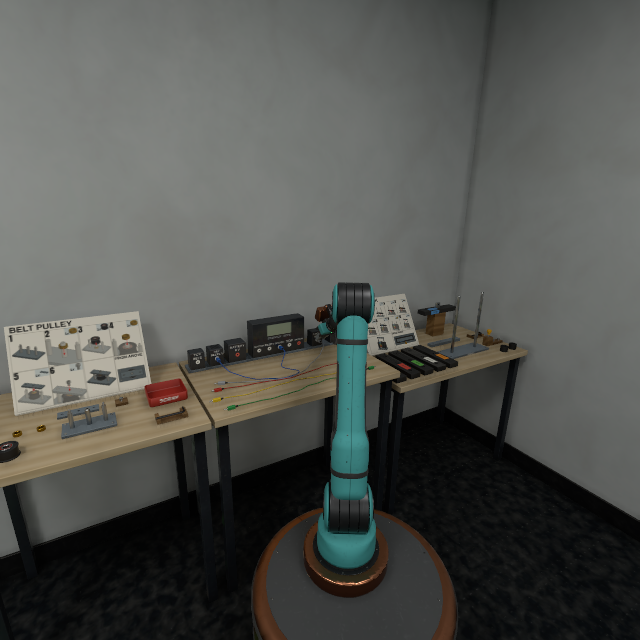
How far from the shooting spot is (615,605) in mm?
1536

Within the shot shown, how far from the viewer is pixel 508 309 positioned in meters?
2.249

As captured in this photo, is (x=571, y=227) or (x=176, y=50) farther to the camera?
(x=571, y=227)

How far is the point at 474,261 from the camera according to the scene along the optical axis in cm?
240.1

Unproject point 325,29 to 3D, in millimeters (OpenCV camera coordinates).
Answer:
(23, -1239, 1673)

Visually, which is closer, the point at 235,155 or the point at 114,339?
the point at 114,339

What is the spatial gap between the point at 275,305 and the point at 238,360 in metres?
0.344

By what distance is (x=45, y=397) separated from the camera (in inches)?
52.52

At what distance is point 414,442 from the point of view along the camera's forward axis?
2.534 m

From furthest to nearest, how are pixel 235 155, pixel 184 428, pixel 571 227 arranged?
1. pixel 571 227
2. pixel 235 155
3. pixel 184 428

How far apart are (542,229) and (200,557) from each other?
2.262 meters

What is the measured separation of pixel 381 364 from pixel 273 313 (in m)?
0.576

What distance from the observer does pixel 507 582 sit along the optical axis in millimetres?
1620

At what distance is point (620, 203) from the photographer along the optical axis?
67.46 inches

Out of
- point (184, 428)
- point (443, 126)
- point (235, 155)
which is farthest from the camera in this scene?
point (443, 126)

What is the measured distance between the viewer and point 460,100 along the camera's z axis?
2.149 m

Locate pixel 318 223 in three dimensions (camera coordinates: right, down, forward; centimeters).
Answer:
(-0.7, -46.9, 190.7)

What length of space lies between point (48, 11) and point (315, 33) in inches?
38.05

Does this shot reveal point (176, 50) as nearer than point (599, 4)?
Yes

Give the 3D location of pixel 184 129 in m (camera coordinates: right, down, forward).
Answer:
(-0.519, -0.730, 1.503)

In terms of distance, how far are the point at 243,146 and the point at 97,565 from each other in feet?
6.128

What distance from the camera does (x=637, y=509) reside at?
5.978 ft

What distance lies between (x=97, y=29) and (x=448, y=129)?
5.528 feet
